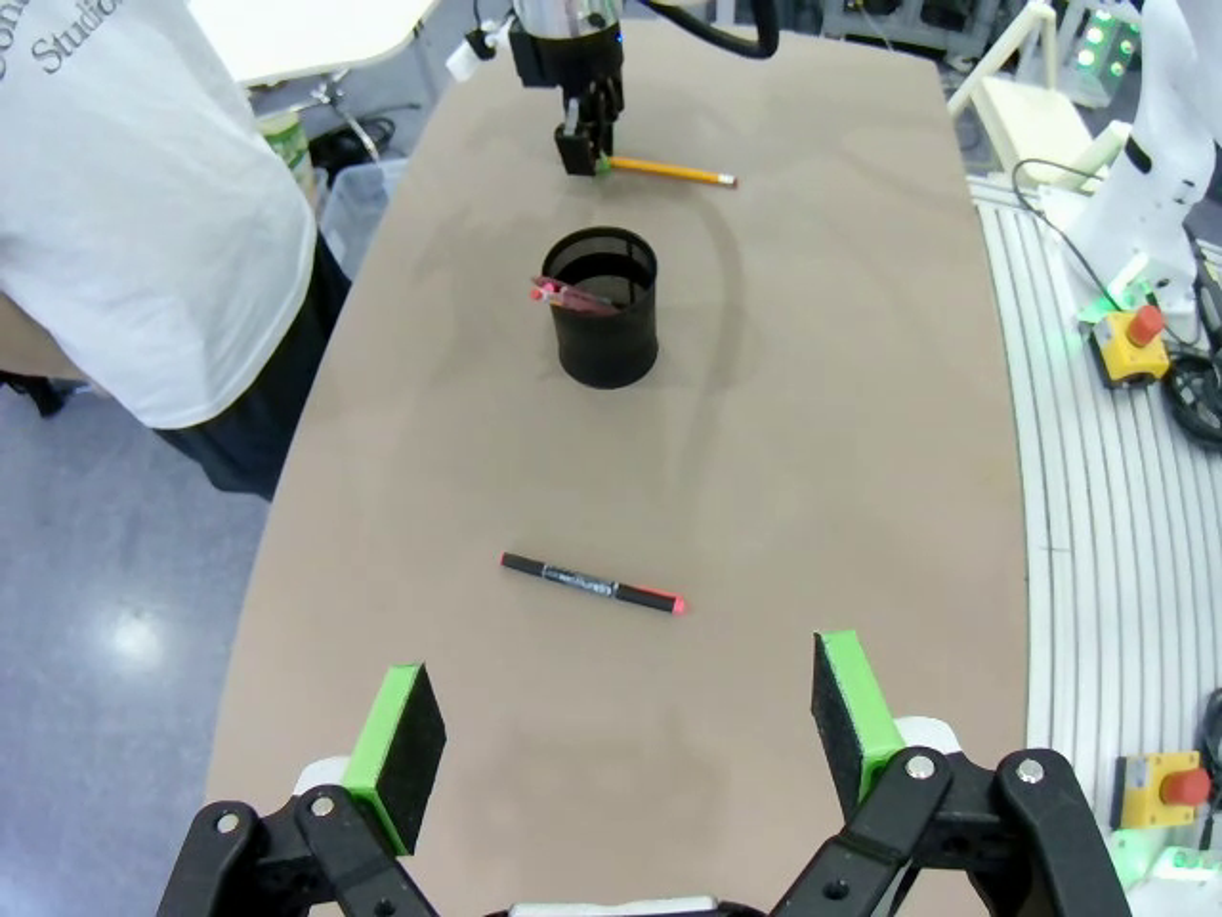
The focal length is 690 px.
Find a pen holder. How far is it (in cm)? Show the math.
Position in the image: (608, 262)
Edge pixels: (598, 228), (602, 386)
Size in pixels = sqrt((602 - 598)**2 + (386 - 228)**2) = 158 px
Actual size ~ 12.3 cm
Depth = focal length * actual size / size in pixels = 690 * 12.3 / 158 = 53.7 cm
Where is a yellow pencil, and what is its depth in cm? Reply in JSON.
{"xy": [625, 163], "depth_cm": 64.6}
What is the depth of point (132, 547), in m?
1.543
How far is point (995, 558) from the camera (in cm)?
47.6
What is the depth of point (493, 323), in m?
0.583
